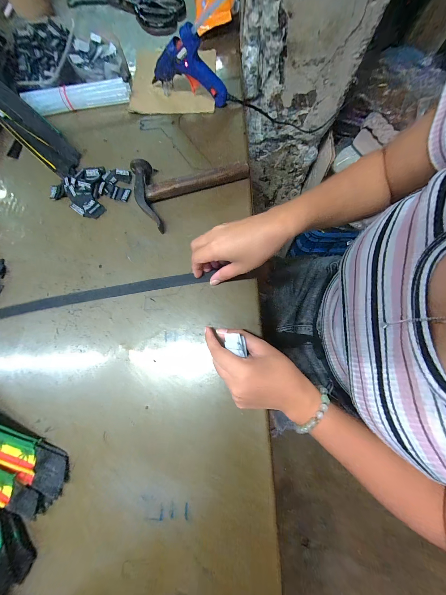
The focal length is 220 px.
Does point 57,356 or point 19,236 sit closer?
point 57,356

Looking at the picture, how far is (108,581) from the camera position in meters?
0.242

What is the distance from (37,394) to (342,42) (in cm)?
71.3

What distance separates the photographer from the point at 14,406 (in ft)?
0.947

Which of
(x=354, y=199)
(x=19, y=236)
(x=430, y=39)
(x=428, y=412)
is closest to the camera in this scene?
(x=428, y=412)

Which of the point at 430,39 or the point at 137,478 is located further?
the point at 430,39

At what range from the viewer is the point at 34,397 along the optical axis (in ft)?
0.953

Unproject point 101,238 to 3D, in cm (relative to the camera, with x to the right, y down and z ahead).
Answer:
(-19.4, -9.4, 34.4)

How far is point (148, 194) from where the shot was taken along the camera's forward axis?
340mm

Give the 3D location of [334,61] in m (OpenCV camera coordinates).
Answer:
(0.197, -0.415, 0.379)

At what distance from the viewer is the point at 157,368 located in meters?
0.293

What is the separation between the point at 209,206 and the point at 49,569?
51.0cm

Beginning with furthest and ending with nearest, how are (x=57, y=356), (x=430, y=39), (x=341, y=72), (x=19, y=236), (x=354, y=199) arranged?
1. (x=430, y=39)
2. (x=341, y=72)
3. (x=19, y=236)
4. (x=57, y=356)
5. (x=354, y=199)

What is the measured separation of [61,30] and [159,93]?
0.242 m

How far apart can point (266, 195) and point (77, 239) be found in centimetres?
57.2

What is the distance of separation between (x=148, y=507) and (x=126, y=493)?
0.032 meters

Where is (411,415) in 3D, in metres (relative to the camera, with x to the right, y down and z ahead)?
(0.147, 0.092, 0.168)

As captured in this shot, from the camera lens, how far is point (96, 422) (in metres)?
0.280

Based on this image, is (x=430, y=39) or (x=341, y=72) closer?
(x=341, y=72)

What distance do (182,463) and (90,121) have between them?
59.2cm

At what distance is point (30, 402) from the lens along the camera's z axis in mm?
289

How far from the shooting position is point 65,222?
35.2 cm

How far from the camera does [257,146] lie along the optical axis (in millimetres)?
544
